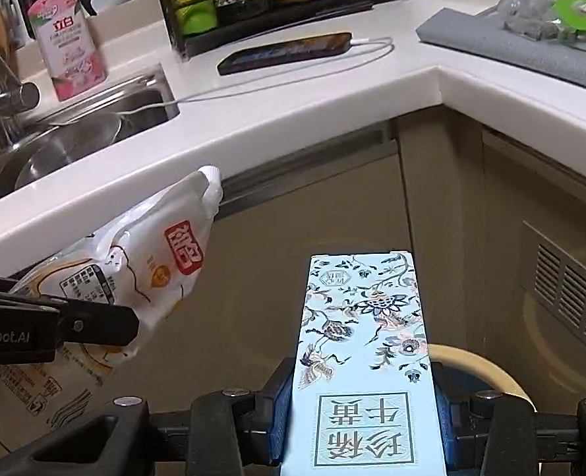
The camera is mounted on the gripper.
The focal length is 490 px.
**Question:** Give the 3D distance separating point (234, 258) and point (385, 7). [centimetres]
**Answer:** 54.0 cm

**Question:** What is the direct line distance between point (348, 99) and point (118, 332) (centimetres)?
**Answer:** 30.0 cm

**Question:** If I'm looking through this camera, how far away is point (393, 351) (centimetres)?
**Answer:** 12.4 cm

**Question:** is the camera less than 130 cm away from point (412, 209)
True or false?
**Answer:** true

